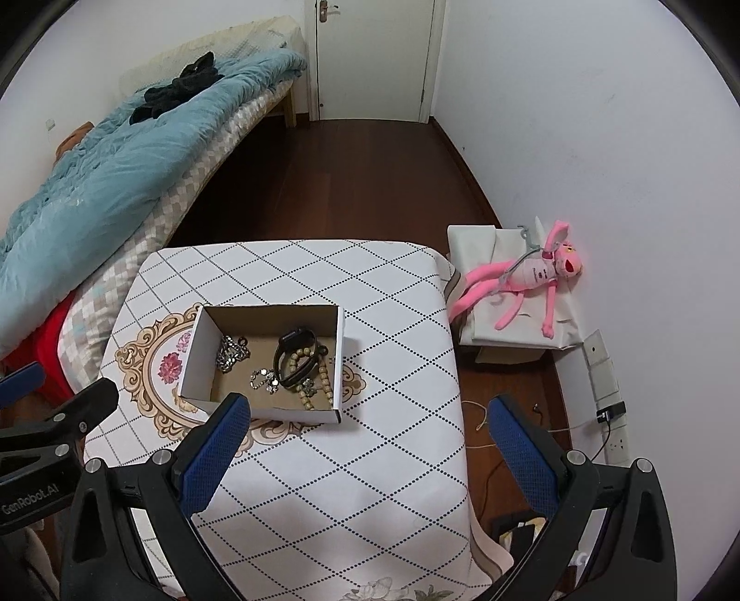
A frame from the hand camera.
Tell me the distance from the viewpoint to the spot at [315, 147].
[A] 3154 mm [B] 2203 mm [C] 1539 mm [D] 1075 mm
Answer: [C]
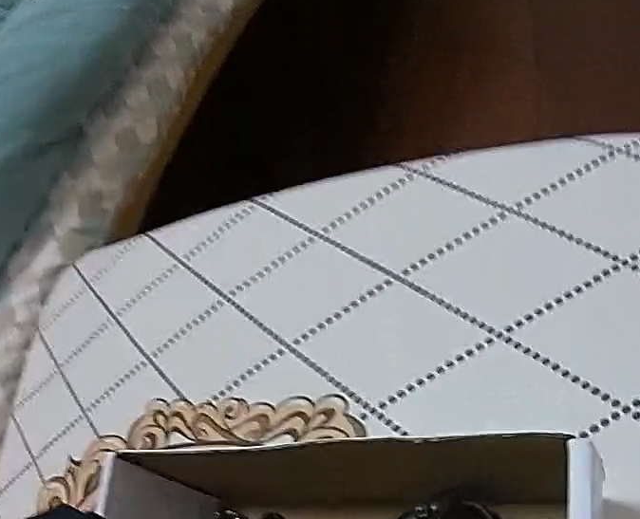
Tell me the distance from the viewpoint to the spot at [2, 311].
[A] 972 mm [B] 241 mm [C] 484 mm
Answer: [C]
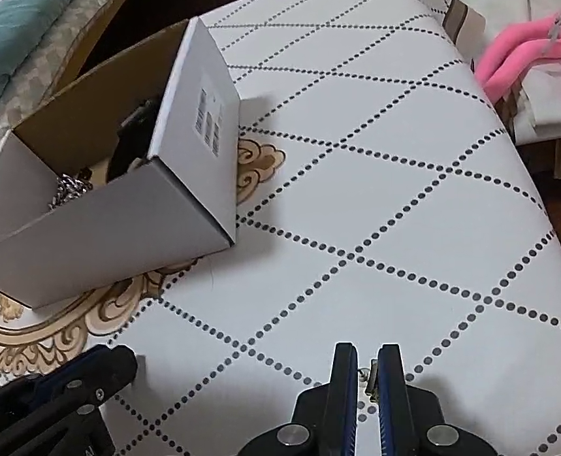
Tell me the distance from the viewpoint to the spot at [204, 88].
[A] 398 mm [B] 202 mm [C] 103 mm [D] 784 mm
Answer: [B]
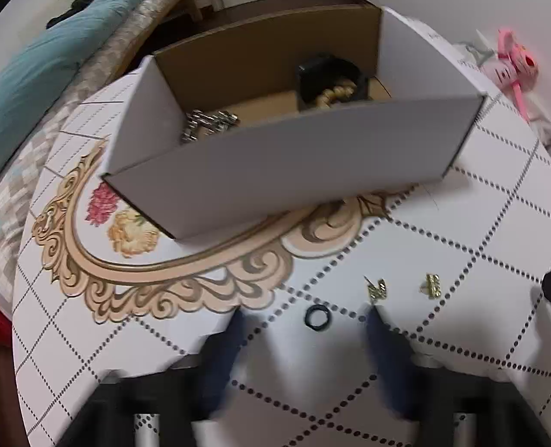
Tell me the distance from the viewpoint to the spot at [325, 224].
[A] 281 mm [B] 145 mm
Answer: [B]
